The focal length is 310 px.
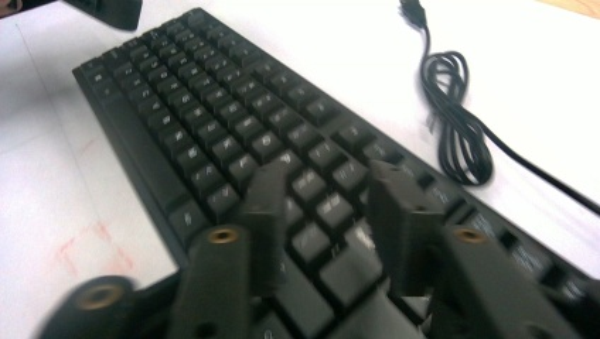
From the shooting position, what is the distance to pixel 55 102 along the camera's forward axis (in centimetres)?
25.6

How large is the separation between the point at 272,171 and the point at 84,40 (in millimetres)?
328

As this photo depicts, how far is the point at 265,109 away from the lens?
0.191m

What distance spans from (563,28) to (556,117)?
0.369 feet

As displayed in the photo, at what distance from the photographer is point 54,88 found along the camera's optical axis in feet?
0.881

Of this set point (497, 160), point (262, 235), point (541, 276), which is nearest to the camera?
point (262, 235)

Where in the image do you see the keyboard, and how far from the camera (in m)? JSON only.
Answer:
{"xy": [234, 133], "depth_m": 0.187}

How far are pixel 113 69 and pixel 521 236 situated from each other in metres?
0.289

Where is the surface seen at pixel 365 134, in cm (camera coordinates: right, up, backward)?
(3.7, 2.0, -17.0)

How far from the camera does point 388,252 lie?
85 millimetres

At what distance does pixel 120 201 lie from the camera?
188 mm

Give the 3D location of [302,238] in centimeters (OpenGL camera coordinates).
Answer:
(0.2, -3.1, -13.8)

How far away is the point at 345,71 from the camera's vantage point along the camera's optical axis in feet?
0.787

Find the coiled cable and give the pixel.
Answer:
(456, 120)

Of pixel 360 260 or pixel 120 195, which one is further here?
pixel 120 195

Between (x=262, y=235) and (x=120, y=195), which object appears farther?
(x=120, y=195)

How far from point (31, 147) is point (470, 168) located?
0.296m

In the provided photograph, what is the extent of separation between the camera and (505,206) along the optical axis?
6.34 inches

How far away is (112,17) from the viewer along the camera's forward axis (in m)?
0.176
